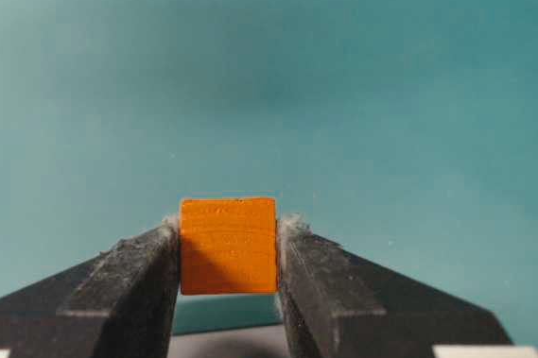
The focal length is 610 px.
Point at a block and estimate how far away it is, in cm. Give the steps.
Pixel: (228, 233)
Edges: (227, 198), (229, 292)
Apparent span = sqrt((229 - 227)**2 + (292 - 198)**2) = 94 px
Physical span ~ 2.1 cm
Depth = focal length * physical span / apparent span = 610 * 2.1 / 94 = 13.6 cm
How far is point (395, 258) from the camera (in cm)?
32.9
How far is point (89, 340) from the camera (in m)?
0.081
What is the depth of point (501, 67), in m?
0.332
